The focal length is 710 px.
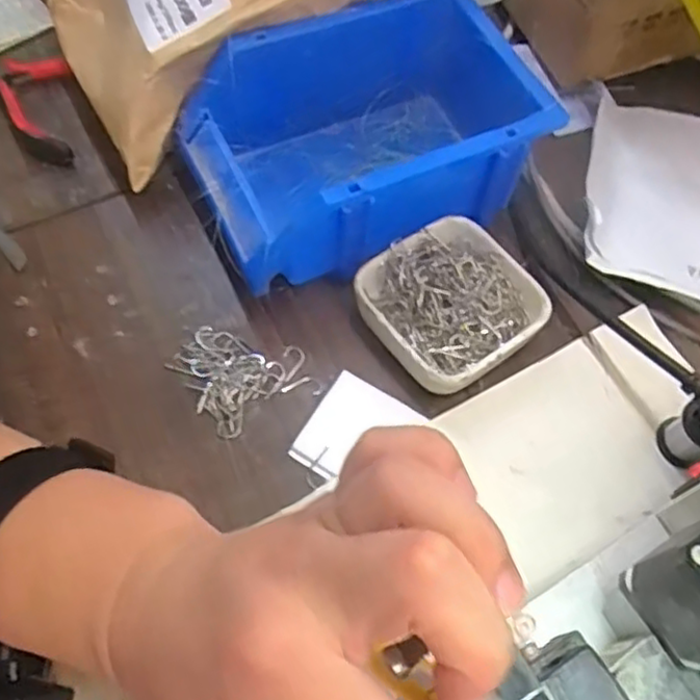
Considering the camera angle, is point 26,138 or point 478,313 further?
point 26,138

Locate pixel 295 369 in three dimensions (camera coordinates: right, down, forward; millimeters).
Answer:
(-28, 10, 377)

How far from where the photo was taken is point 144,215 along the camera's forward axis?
1.395 ft

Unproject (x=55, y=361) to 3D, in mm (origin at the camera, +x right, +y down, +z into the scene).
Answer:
(-152, 6, 374)

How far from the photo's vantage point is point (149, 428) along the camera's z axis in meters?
0.36

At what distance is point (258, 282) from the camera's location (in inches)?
14.43

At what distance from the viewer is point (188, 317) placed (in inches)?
15.40

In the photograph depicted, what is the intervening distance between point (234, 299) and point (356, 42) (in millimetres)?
164

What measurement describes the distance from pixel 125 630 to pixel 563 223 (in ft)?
1.03

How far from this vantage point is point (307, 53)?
1.309 ft

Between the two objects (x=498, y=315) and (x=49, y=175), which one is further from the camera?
(x=49, y=175)

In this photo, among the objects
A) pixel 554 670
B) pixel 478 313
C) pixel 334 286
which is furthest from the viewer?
pixel 334 286

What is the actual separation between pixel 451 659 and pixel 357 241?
24.8 cm

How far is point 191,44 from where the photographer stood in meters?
0.38

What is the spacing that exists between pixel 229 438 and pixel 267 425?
20 mm

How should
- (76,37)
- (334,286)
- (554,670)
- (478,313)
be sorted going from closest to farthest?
1. (554,670)
2. (478,313)
3. (334,286)
4. (76,37)

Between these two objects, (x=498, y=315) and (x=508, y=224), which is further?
(x=508, y=224)

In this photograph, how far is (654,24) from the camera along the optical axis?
0.44 metres

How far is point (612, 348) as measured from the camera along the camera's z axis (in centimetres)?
38.6

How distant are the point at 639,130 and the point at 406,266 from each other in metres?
0.18

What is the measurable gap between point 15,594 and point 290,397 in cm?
15.6

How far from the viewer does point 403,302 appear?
377 mm

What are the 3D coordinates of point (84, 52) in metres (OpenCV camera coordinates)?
(-0.154, -0.173, 0.416)
